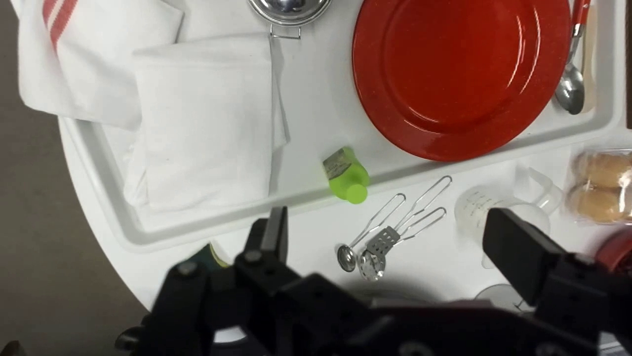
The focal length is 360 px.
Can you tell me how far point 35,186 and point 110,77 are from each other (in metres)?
1.007

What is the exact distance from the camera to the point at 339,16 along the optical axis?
1.332 feet

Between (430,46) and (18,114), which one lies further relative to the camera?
(18,114)

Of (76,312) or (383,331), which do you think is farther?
(76,312)

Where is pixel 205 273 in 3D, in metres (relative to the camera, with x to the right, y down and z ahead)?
(-0.033, 0.028, 0.107)

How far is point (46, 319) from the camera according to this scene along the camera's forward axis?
4.264ft

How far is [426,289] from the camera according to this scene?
21.55 inches

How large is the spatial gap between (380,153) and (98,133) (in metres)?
0.338

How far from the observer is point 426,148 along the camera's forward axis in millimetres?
449

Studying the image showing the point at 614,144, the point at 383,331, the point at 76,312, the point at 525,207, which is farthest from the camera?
the point at 76,312

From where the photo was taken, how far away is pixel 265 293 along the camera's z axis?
0.102m

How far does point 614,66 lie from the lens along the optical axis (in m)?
0.432

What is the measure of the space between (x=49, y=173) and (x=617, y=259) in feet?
4.534

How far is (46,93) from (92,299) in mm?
1179

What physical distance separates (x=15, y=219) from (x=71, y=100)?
1.078 metres

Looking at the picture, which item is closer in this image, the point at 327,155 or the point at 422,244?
the point at 327,155

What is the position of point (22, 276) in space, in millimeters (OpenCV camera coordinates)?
(-996, 332, 1230)

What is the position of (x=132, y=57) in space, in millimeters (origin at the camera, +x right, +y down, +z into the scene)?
(-183, -121, 360)

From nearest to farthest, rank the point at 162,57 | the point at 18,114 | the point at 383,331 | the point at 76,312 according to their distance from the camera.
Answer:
the point at 383,331
the point at 162,57
the point at 18,114
the point at 76,312

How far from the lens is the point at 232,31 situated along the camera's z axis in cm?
39.5

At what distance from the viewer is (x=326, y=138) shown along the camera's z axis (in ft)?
1.492

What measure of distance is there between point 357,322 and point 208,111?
35.3cm

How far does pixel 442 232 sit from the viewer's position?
51.7cm
